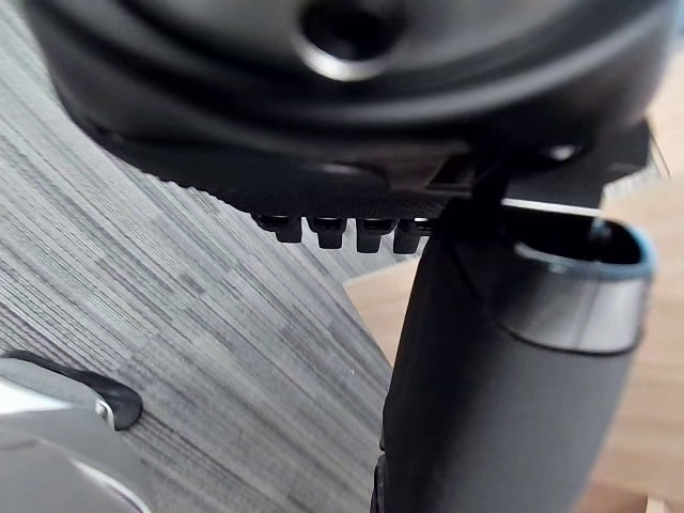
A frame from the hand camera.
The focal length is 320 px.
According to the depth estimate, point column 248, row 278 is 62 cm from the camera.
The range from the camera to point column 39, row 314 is 45 cm.
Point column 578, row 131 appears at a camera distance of 5 cm.
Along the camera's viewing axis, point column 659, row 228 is 29 cm out.
